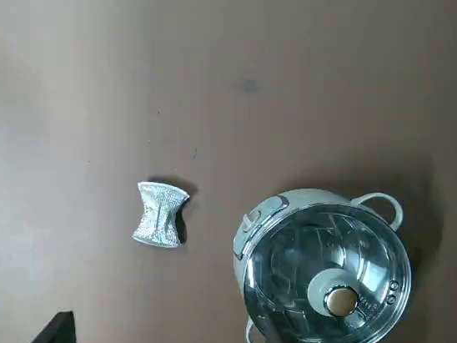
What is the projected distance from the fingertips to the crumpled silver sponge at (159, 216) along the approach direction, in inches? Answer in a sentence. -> The gripper's remaining advance to be level with the crumpled silver sponge at (159, 216) is 17 in.
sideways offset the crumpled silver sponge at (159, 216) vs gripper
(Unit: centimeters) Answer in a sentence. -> The off-center distance of the crumpled silver sponge at (159, 216) from the gripper centerline is 5 cm to the left.
